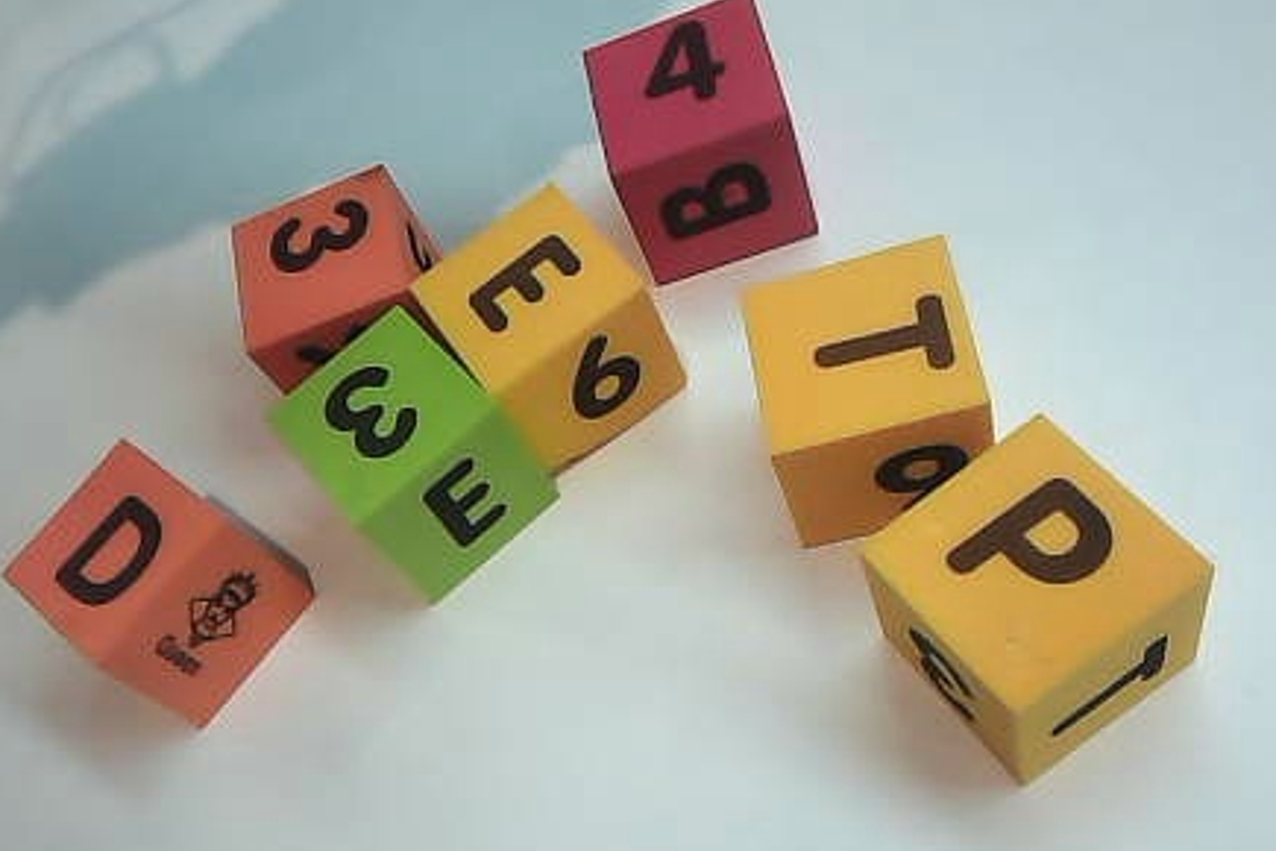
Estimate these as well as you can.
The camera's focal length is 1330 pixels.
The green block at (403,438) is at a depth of 13.8 inches.
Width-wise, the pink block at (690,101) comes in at 1.9 inches.
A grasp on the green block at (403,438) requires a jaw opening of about 1.9 inches.
